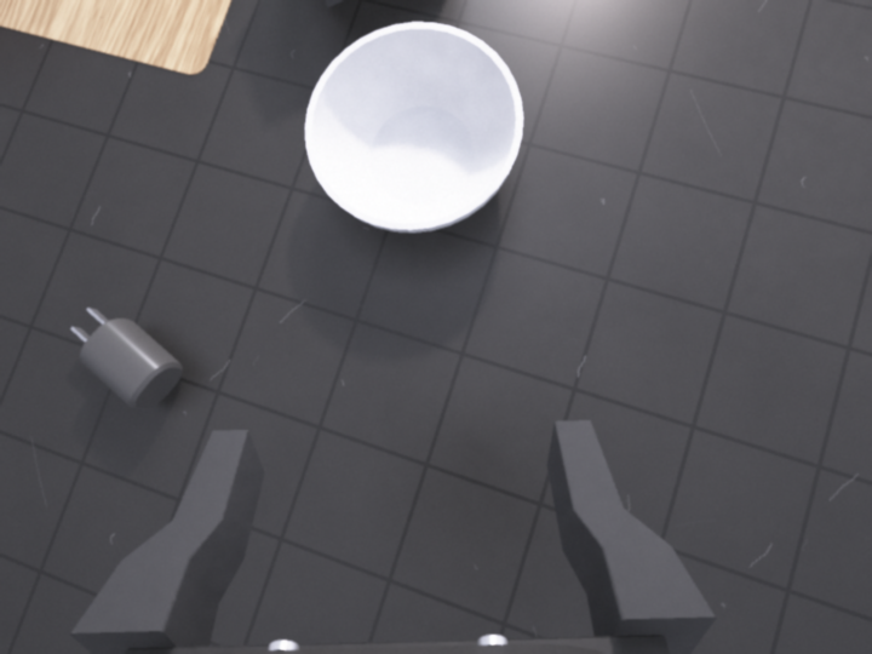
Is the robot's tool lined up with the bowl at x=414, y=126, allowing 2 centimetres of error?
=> yep
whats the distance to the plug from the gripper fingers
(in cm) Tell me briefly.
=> Looks like 20.0 centimetres.
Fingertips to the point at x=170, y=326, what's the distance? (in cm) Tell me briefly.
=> Roughly 22.0 centimetres.
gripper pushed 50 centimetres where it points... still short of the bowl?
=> nope
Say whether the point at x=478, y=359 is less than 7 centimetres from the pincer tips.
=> nope
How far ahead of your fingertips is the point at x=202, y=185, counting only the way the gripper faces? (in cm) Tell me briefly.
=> Roughly 20.8 centimetres.
